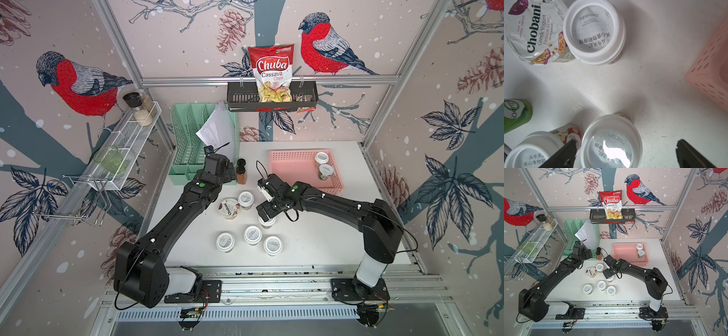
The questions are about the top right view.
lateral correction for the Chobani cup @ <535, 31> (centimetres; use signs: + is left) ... 12.7
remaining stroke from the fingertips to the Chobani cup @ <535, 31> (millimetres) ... 96
